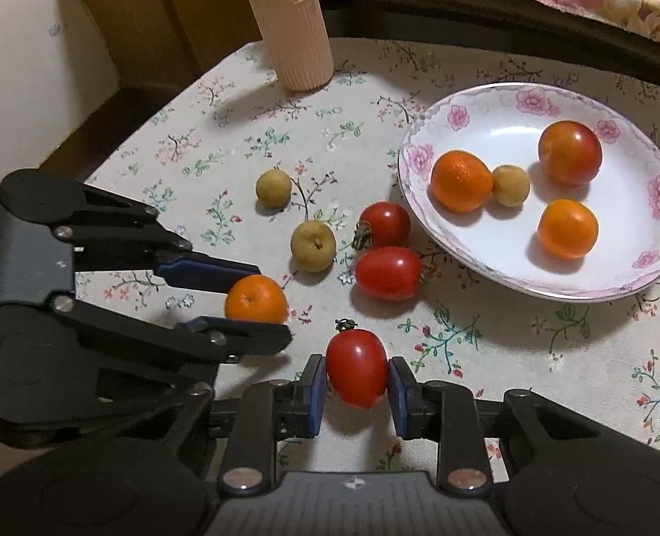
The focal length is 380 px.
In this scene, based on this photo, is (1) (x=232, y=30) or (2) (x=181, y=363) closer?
(2) (x=181, y=363)

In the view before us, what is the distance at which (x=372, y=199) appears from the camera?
9.63 inches

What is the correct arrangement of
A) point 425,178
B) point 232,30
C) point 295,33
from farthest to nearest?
point 232,30 → point 295,33 → point 425,178

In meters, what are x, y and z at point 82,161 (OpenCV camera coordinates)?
(-0.706, -0.302, 0.889)

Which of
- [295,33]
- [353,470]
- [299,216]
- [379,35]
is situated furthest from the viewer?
[379,35]

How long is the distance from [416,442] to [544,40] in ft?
1.022

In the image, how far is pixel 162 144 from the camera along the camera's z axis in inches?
13.61

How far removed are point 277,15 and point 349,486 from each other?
0.334m

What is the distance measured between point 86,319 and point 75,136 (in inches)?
41.09

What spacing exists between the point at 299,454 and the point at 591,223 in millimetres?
186

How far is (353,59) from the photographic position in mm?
354

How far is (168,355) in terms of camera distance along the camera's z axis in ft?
0.392

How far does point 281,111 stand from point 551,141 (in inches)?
9.19

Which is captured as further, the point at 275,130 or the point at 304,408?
the point at 275,130

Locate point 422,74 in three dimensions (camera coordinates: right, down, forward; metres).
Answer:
(0.083, -0.181, 0.317)

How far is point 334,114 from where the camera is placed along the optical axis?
30.8cm

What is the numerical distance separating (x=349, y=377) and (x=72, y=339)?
9.8cm

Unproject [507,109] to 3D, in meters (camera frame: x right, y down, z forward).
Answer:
(0.127, -0.116, 0.240)

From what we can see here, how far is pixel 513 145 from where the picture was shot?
23.4 centimetres

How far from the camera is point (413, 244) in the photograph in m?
0.220

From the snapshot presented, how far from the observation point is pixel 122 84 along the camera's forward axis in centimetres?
90.0

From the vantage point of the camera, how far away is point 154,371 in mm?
112

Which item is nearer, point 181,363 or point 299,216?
point 181,363
